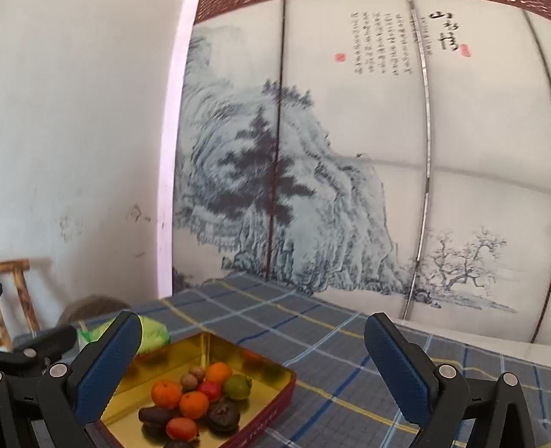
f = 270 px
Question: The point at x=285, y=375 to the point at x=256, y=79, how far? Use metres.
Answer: 0.940 m

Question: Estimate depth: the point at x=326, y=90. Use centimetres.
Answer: 79.1 cm

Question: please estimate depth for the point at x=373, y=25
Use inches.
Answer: 27.5 in

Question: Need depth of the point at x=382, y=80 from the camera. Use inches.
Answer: 28.2 in

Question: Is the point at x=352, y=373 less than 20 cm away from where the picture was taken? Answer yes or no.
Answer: no

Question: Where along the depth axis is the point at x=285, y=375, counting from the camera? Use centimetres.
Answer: 32.5 cm

